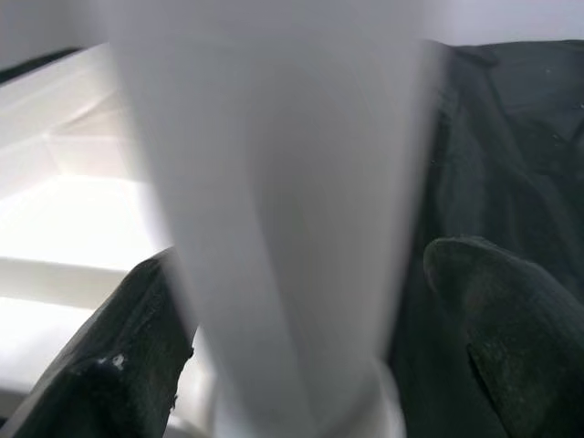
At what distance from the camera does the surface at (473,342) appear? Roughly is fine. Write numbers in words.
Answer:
Seventy-eight millimetres.
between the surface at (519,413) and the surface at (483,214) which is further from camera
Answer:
The surface at (483,214).
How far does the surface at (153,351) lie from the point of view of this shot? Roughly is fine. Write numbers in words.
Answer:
Sixty-seven millimetres.
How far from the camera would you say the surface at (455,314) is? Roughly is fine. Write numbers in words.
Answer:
Eighty-four millimetres.
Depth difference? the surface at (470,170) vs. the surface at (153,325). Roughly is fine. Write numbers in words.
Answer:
One hundred forty-four millimetres.
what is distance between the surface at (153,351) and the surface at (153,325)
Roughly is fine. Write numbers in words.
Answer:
Five millimetres.
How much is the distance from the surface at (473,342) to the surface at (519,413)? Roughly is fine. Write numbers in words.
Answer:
Fifteen millimetres.
